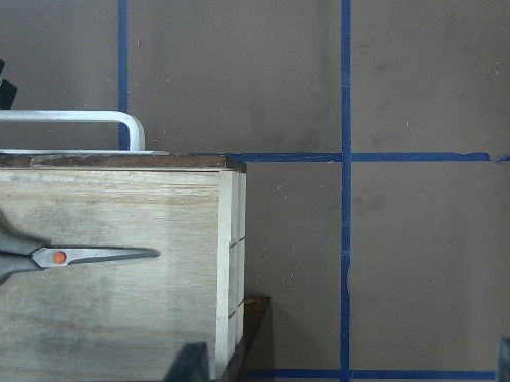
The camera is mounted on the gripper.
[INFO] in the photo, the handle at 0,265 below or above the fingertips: above
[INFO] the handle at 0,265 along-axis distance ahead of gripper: 8.8 inches
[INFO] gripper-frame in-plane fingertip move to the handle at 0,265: left 10.7 inches; down 1.4 inches
